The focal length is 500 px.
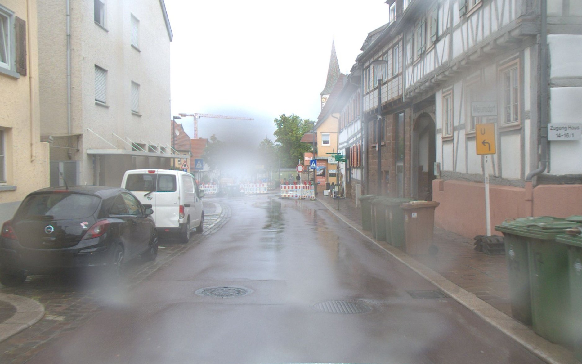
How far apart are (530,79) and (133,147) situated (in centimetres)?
1535

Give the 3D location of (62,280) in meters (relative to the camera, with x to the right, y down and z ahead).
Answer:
(-3.21, 1.32, 7.08)

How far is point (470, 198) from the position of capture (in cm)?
1291

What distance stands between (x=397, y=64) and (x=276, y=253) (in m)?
13.0

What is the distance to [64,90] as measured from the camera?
1727 cm

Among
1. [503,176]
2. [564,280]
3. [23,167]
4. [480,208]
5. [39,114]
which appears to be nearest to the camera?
[564,280]

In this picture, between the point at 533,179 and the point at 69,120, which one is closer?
the point at 533,179

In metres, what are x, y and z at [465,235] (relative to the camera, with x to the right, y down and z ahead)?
(4.66, 1.36, 13.28)

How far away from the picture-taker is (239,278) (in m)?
8.36

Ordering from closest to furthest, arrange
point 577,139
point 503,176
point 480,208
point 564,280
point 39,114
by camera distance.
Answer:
point 564,280, point 577,139, point 503,176, point 480,208, point 39,114

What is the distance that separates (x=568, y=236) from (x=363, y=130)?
23380 mm

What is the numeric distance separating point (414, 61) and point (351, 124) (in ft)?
50.2

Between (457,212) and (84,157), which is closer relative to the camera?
(457,212)

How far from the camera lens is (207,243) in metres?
13.2

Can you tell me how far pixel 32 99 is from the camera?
13.7 meters

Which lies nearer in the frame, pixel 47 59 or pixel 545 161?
pixel 545 161

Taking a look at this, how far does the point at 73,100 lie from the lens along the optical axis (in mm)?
17219

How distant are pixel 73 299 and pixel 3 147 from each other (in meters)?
7.64

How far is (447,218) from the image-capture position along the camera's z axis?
1496cm

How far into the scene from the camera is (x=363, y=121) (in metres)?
26.7

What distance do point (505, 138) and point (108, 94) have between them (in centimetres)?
1502

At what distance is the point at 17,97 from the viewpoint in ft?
42.8

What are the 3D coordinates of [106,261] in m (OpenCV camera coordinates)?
(-2.69, 1.10, 7.35)
